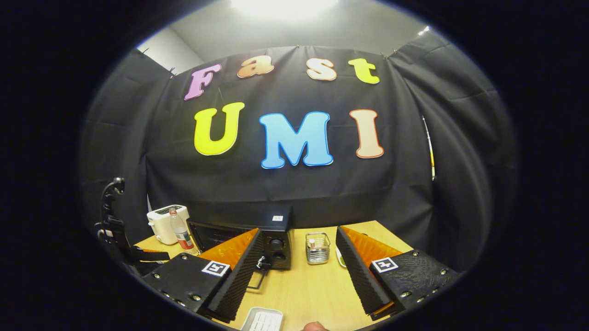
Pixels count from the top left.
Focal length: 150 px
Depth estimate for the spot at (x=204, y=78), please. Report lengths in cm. roughly 68.3 centimetres
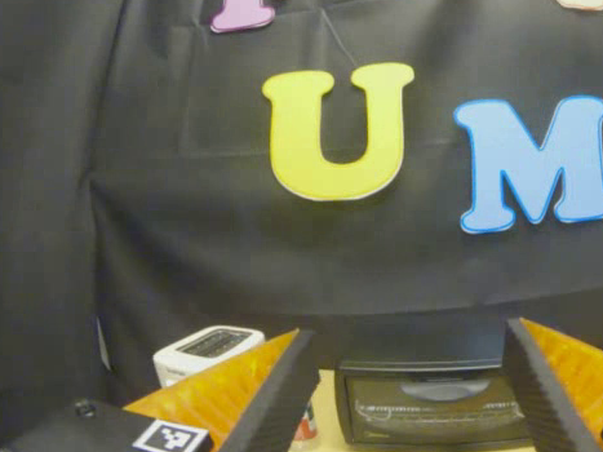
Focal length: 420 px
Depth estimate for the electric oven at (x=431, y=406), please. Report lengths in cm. roughly 53.0 centimetres
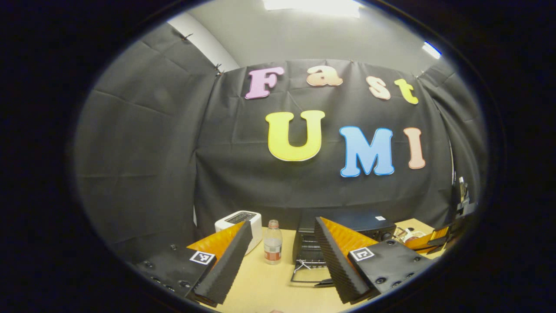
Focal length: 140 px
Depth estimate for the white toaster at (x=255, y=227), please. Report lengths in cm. roughly 53.8 centimetres
